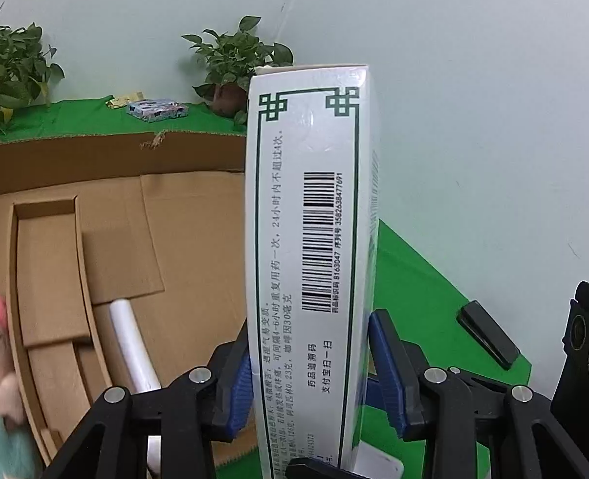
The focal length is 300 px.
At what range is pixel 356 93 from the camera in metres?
0.071

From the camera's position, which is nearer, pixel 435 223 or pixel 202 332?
pixel 202 332

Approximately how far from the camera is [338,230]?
7.6 cm

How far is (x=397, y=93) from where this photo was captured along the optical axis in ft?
2.151

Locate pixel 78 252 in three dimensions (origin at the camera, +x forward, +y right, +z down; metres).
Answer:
(0.224, -0.198, 0.012)

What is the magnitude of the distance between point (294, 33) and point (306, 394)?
1.128 metres

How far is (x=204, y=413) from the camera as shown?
6.8 cm

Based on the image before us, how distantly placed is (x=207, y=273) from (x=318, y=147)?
0.962ft

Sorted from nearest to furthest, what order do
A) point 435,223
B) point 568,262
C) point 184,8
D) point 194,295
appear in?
1. point 194,295
2. point 568,262
3. point 435,223
4. point 184,8

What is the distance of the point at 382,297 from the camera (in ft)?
1.655

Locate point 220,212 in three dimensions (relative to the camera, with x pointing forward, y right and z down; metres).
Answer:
(0.396, -0.099, -0.036)

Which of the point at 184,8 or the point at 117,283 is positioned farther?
the point at 184,8

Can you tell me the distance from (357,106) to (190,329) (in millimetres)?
285

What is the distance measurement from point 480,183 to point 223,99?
0.843 m

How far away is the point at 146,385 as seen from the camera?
211mm

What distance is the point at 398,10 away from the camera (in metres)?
0.588

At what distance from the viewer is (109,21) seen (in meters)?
0.653

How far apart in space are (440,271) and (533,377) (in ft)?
1.170

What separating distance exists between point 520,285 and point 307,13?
1.043m

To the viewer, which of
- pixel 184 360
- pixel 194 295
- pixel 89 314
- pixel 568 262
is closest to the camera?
pixel 89 314

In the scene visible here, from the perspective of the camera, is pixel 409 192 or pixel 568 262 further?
pixel 409 192

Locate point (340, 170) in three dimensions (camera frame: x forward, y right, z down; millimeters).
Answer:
(74, 12, -17)

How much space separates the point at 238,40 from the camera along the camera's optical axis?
0.842 m
